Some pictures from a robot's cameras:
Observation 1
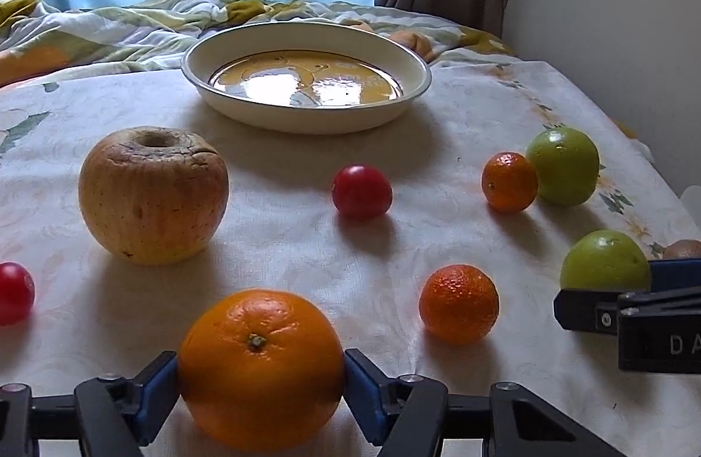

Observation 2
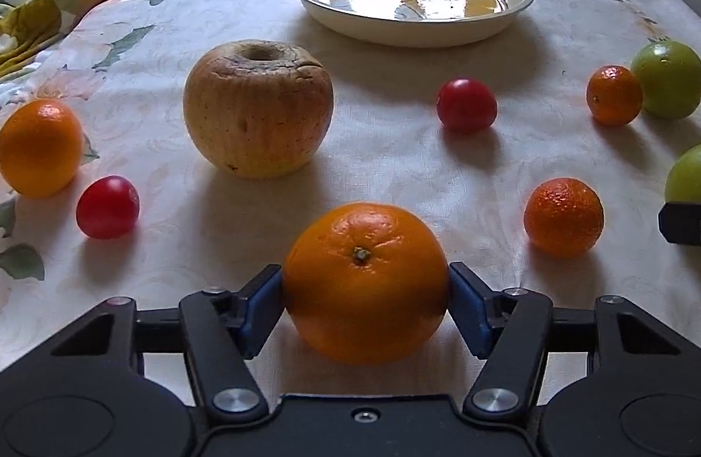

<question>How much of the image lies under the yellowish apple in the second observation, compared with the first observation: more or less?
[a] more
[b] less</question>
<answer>[a] more</answer>
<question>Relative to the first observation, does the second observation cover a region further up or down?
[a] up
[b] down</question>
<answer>[b] down</answer>
